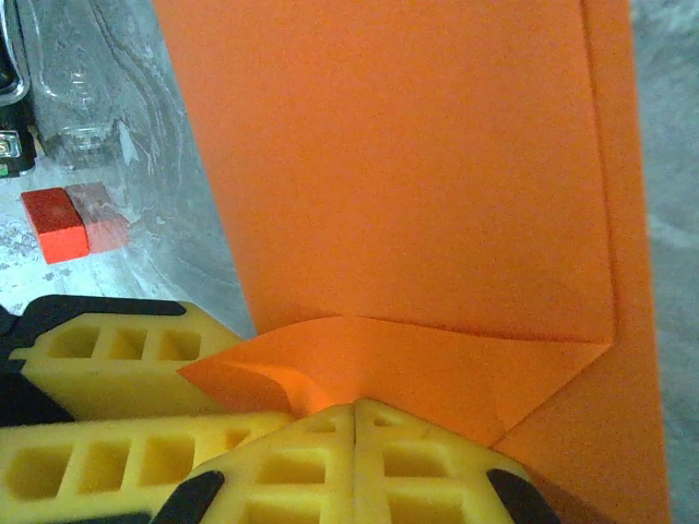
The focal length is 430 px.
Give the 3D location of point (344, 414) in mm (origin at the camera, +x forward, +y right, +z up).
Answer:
(84, -1, -30)

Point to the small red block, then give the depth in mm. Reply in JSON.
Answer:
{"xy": [52, 224], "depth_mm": 313}

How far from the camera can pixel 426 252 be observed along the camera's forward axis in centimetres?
6.8

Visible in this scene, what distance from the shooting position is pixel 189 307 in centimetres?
12.3

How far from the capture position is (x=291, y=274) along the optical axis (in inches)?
4.03

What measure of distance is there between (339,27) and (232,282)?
0.278 feet

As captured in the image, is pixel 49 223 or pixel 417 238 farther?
pixel 49 223

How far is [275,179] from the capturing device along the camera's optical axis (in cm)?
9.6

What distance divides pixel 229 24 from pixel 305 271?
56mm

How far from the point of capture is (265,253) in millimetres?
109

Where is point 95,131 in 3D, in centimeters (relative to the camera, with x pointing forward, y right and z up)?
(21.4, -12.9, 6.6)

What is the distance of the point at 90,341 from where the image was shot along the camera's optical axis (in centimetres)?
11.1

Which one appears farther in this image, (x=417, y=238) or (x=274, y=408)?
(x=274, y=408)

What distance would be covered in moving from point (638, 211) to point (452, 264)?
26 millimetres

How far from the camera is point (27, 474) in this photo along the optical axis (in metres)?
0.082

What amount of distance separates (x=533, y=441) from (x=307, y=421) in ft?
0.133

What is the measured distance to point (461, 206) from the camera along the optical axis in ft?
0.198

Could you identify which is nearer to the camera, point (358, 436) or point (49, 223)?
point (358, 436)
